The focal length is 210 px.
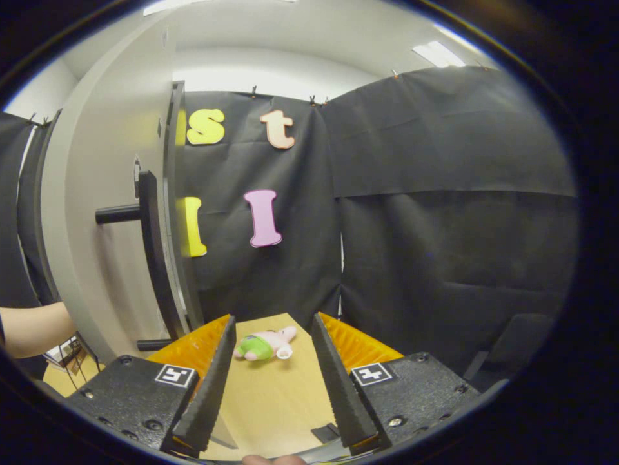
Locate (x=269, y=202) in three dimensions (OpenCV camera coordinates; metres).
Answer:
(-0.197, -0.170, 1.006)

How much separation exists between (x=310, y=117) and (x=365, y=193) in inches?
25.12

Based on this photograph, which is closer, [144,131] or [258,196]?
[144,131]

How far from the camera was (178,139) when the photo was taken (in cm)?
37.8

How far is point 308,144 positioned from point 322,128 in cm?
17.8

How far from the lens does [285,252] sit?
1.073m

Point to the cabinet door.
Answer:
[102, 213]

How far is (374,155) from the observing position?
3.060ft

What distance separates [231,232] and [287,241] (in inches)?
11.83

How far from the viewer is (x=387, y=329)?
0.982 metres

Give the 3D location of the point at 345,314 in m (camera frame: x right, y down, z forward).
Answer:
(0.252, 0.593, 1.247)

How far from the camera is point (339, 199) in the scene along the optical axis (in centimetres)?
115.1

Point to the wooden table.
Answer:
(276, 401)

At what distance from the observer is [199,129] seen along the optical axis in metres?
0.798

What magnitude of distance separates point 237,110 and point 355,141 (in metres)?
0.670

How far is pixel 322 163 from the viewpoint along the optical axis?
44.29 inches

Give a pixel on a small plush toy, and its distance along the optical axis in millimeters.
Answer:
(265, 344), 559 millimeters

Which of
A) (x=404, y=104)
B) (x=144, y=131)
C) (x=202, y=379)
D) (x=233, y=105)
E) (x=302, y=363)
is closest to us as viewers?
(x=202, y=379)

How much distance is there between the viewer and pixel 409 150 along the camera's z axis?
0.790 meters

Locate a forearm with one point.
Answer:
[29,329]
